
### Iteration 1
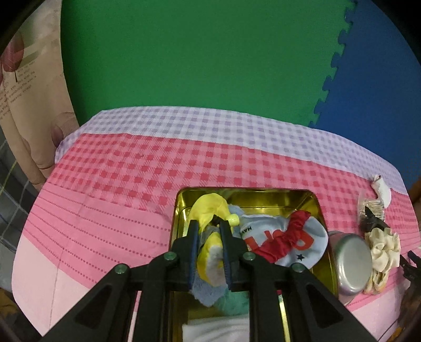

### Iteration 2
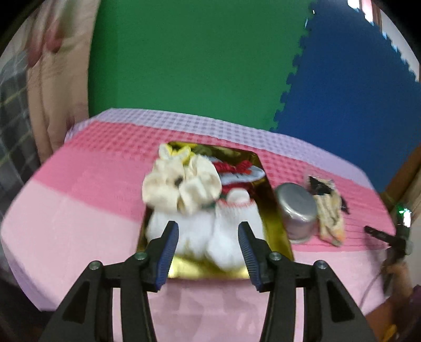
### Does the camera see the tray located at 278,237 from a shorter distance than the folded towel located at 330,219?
Yes

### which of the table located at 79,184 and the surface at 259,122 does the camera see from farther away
The surface at 259,122

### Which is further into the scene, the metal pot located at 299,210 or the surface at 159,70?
The surface at 159,70

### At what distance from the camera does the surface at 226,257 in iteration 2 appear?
0.162 meters

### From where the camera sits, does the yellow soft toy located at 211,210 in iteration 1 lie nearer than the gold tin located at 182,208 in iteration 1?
Yes

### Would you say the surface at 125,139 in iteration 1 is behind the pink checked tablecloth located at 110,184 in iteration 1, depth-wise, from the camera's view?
Yes

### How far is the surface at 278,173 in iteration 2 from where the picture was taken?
0.361 meters

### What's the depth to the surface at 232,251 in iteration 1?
0.082 meters

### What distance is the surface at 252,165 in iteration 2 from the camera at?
0.286 meters

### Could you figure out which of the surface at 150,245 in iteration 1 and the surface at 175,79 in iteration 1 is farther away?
The surface at 175,79 in iteration 1

